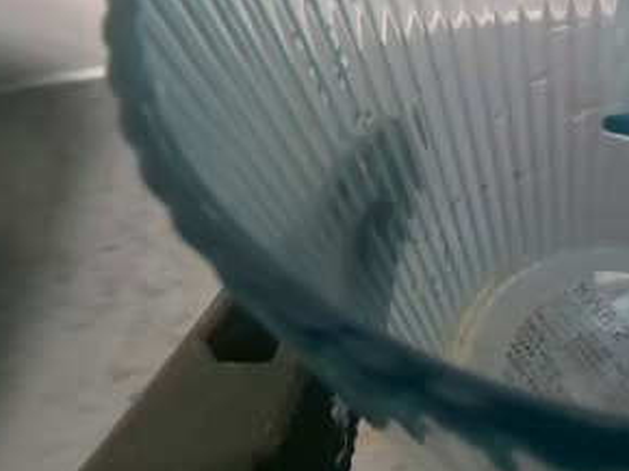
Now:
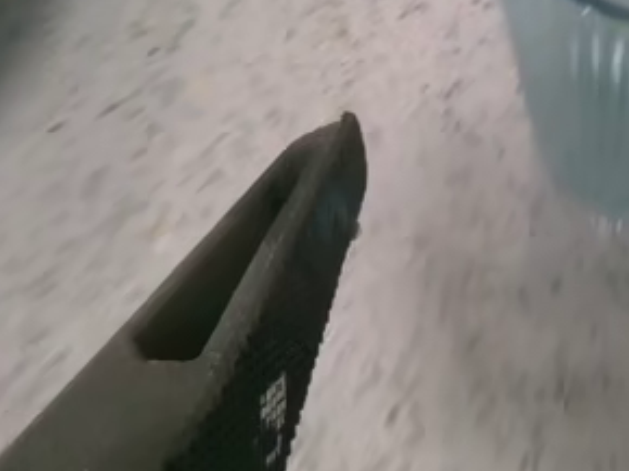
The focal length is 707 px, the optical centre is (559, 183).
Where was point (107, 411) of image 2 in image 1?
on the gripper
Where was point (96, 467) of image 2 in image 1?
on the gripper
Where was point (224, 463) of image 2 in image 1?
on the gripper
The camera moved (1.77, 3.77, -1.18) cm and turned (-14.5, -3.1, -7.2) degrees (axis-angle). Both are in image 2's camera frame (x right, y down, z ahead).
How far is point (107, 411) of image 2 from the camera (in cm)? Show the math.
Match in image 1: it moves with the camera, so can't triangulate
Depth by eye ≈ 6.9 cm
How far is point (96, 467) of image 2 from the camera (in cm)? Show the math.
Match in image 1: it moves with the camera, so can't triangulate
Depth by eye ≈ 6.4 cm
